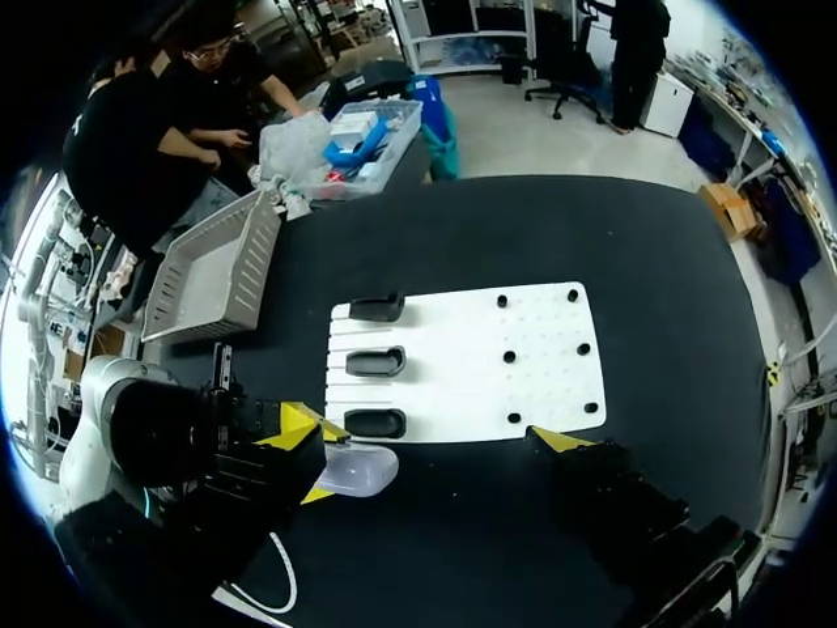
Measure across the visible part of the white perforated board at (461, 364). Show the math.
Physical size ≈ 15.6 cm
Opposite edges: (454, 293), (469, 442)
Size in the image = sqrt((469 - 454)^2 + (442 - 293)^2) = 150 px
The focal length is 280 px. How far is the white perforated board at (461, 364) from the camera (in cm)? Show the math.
Depth = focal length * physical size / size in the image = 280 * 15.6 / 150 = 29.1 cm
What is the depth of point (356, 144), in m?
0.569
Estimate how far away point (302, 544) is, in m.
0.244
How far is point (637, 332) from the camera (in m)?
0.249
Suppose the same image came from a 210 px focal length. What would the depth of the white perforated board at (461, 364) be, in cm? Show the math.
Depth = focal length * physical size / size in the image = 210 * 15.6 / 150 = 21.8 cm
